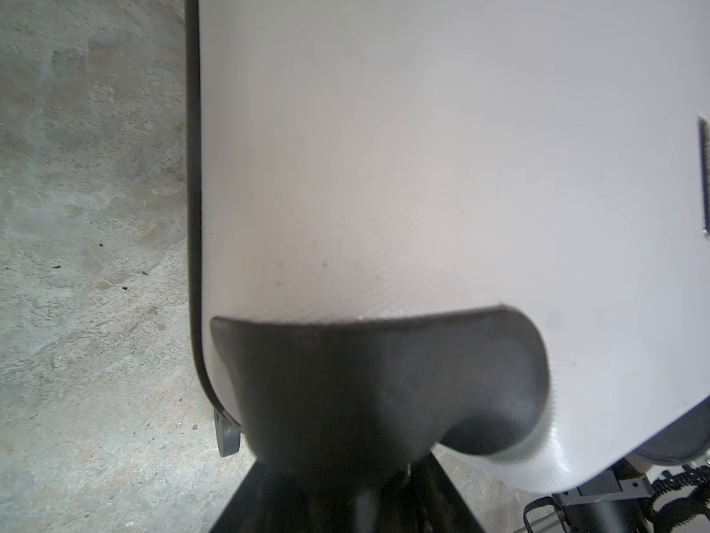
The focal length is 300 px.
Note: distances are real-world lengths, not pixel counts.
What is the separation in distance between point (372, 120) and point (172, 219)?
22.1cm

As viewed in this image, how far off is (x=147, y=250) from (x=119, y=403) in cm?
10.5

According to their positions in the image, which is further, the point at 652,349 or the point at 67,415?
the point at 67,415

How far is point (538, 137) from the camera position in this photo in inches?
2.96

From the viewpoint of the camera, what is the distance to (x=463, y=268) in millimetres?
61

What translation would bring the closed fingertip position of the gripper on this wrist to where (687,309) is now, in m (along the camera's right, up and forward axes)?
(0.120, 0.041, 0.016)

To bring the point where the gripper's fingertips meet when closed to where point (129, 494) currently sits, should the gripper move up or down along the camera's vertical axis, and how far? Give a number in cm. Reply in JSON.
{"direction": "down", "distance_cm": 10.3}

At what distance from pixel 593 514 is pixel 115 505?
0.38m

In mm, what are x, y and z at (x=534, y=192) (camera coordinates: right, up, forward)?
(42, 16, 73)

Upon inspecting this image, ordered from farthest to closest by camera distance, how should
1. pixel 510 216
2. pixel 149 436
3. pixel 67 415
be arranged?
pixel 149 436, pixel 67 415, pixel 510 216

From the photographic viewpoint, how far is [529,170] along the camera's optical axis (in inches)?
2.87

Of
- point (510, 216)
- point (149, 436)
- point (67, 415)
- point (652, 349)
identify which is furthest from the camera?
point (149, 436)

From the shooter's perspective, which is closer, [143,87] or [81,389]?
[81,389]

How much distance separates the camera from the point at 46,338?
0.607 ft

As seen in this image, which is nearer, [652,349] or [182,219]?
[652,349]

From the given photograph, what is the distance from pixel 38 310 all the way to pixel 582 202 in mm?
288

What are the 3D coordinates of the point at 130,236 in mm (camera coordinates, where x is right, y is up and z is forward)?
(-164, 20, 211)

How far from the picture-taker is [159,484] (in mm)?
216

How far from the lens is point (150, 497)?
0.21m

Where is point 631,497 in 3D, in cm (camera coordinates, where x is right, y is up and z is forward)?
(22.2, -17.3, 24.0)

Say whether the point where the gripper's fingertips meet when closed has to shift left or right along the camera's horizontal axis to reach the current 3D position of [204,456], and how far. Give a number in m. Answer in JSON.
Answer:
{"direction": "left", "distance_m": 0.119}

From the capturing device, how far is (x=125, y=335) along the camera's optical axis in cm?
20.8

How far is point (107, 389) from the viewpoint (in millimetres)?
201

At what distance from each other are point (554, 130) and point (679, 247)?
74mm

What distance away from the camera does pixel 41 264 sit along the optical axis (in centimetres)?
18.5

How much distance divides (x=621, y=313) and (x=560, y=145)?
48 mm

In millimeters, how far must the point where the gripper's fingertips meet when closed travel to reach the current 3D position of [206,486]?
218
